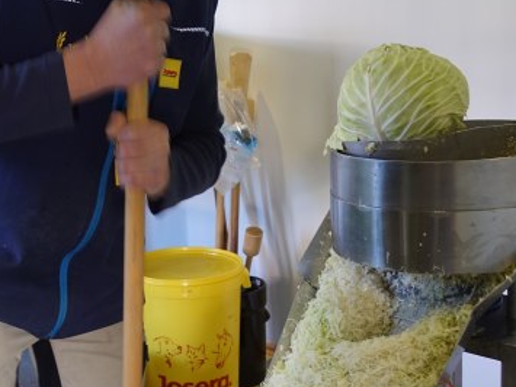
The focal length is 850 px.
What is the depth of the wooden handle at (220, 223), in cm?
342.8
